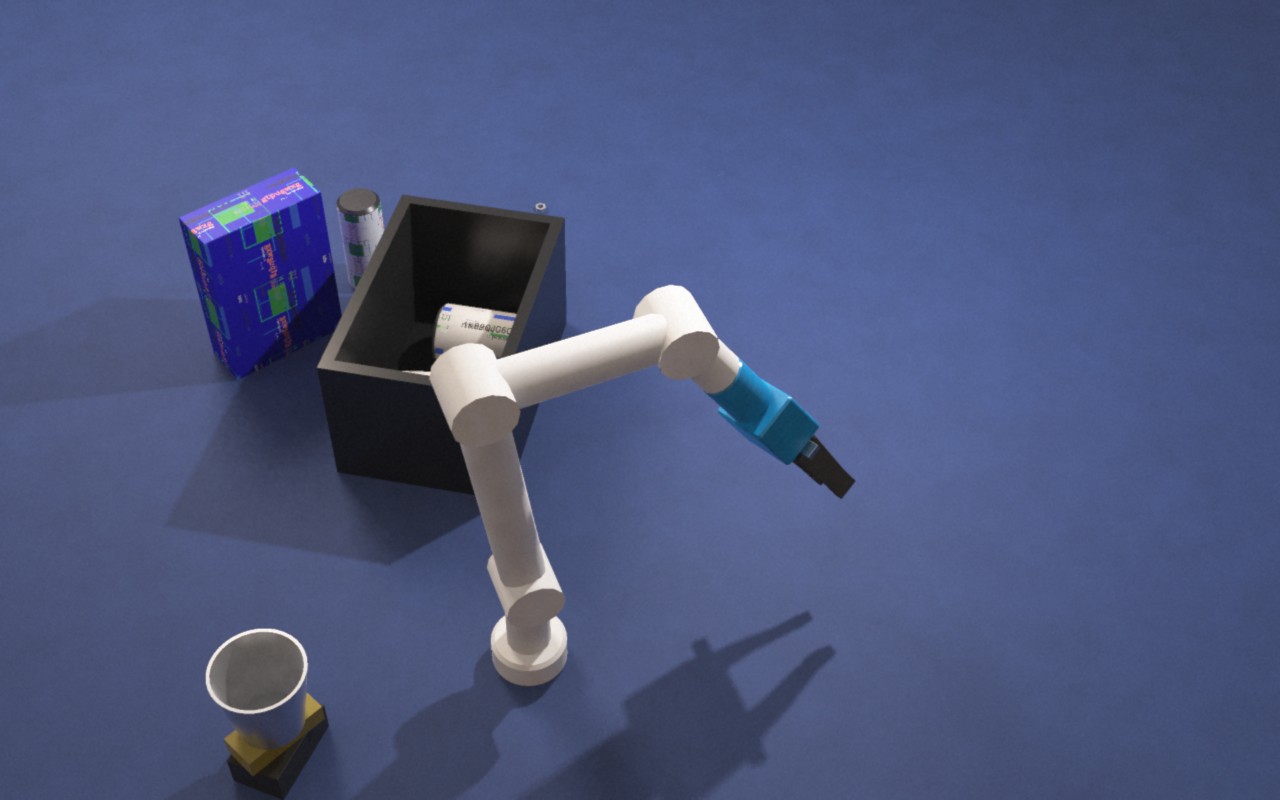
Prompt: Is distance camera to the can near 359,229 smaller than 4 meters? Answer in JSON.
Response: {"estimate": true}

Prompt: The cup near 261,684 is how far from the camera (metres)? Answer in JSON.
Response: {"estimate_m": 1.40}

Prompt: I want to know how far the box near 263,271 is from the camera. I need it in metres. Answer in JSON.
Response: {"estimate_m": 1.71}

Prompt: How far is the spot at 587,721 from where the picture was taken (metres)? Answer in JSON.
Response: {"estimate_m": 1.47}

Prompt: What's the range from the camera to the spot at 647,340 (metres)? Answer in JSON.
Response: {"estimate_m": 1.30}

Prompt: Quick one: depth of the spot at 594,538 (metres)? Answer in JSON.
Response: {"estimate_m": 1.63}

